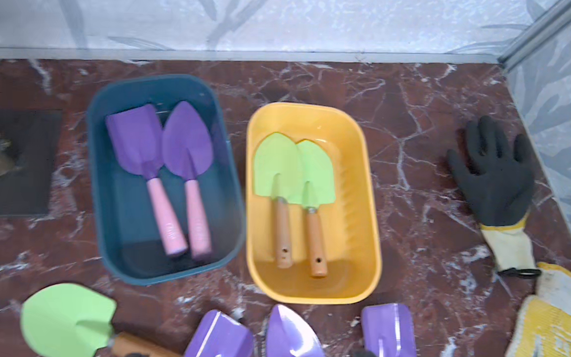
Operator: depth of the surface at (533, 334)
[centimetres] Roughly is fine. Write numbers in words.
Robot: fifty-one centimetres
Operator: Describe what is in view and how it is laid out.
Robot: Purple and green gardening tools are spread over a dark reddish-brown marbled surface, some of them sorted by colour into a blue tub and a yellow tub. A dark glove with a pale cuff lies on the right, above something yellow and white. More tools are partly visible along the bottom edge.
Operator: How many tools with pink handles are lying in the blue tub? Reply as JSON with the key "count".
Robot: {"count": 2}
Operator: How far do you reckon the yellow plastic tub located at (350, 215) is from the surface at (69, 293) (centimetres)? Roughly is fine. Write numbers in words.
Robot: thirty-seven centimetres
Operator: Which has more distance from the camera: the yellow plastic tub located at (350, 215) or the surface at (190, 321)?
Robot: the yellow plastic tub located at (350, 215)
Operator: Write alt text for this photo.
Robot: Small gardening tools, plastic tubs and a work glove on a marbled surface.
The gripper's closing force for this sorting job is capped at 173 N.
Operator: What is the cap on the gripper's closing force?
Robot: 173 N
